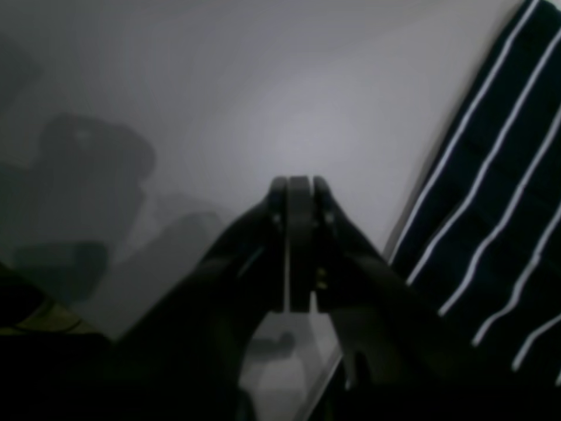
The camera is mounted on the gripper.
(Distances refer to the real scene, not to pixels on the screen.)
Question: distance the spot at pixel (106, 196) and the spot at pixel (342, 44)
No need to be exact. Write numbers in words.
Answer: Seventeen centimetres.

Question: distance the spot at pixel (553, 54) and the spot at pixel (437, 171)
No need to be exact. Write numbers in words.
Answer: Thirteen centimetres.

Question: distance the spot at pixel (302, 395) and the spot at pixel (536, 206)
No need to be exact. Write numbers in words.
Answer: Nineteen centimetres.

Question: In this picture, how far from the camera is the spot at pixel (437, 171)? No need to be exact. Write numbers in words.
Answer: Twenty centimetres.

